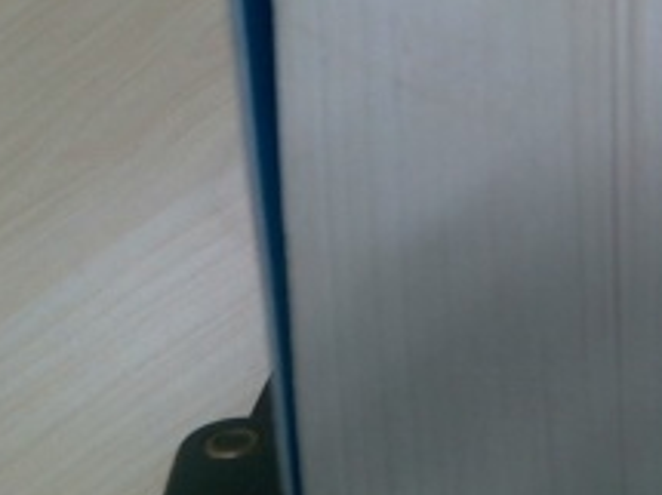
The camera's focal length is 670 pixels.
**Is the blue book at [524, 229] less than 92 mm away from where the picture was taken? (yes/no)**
Yes

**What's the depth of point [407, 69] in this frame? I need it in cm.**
I'd say 5.7 cm.

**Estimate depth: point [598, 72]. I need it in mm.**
The camera is 54 mm from point [598, 72].

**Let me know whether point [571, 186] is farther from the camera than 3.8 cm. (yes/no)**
Yes

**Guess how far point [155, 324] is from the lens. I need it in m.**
Around 0.292 m.

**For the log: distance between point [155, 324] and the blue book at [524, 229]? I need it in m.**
Roughly 0.255 m.

